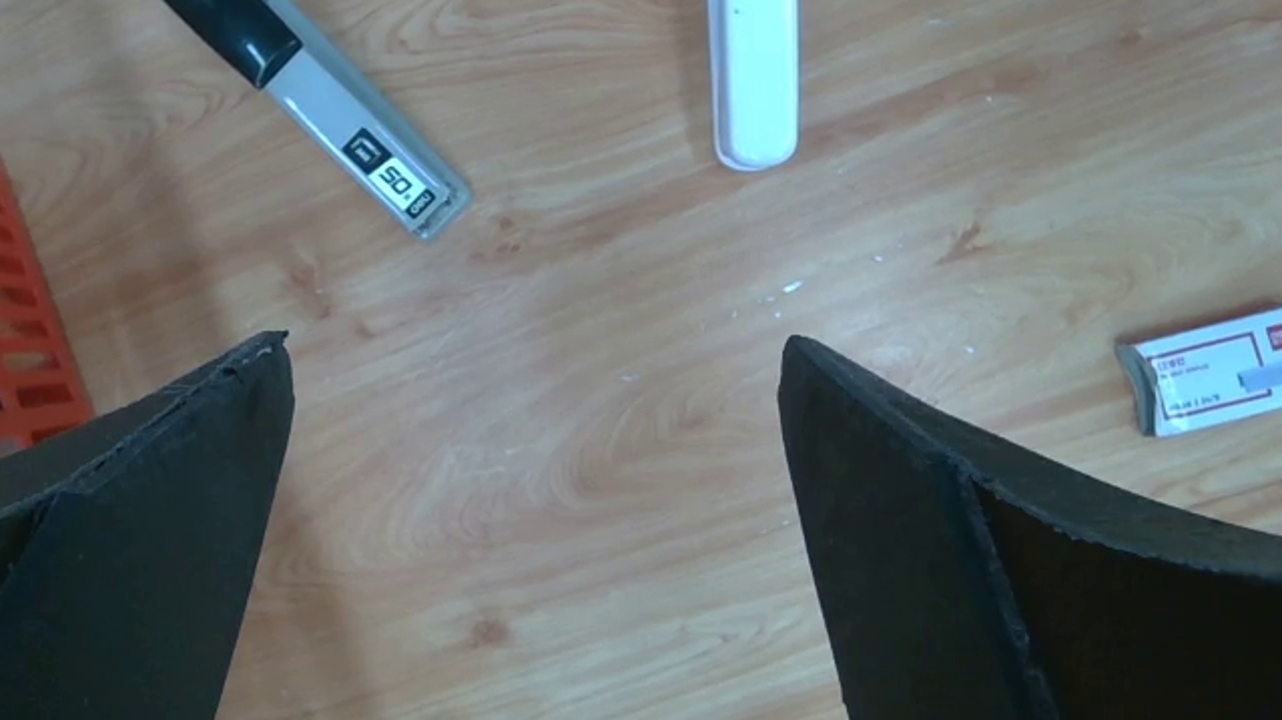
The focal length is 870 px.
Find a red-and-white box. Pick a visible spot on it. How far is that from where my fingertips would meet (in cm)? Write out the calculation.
Where the fingertips would meet: pixel (533, 348), depth ≈ 14.9 cm
Red-and-white box: pixel (1230, 370), depth ≈ 34.6 cm
Ahead = object depth - fingertip depth = 34.6 - 14.9 = 19.7 cm
Right of the fingertips ≈ 28.0 cm
Down from the fingertips ≈ 3.2 cm
Total distance = √(ahead² + right² + down²) = √(19.7² + 28.0² + 3.2²) = 34.4 cm
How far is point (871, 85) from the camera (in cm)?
37.0
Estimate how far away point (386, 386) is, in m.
0.380
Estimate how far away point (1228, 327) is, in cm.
34.7
